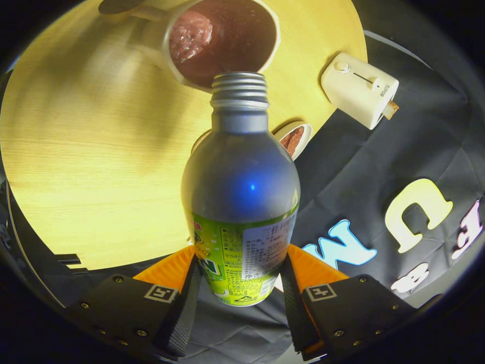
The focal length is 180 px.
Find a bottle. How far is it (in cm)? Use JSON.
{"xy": [240, 184], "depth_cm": 7.3}
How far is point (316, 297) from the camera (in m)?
0.061
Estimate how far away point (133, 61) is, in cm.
14.3
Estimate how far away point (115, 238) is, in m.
0.354
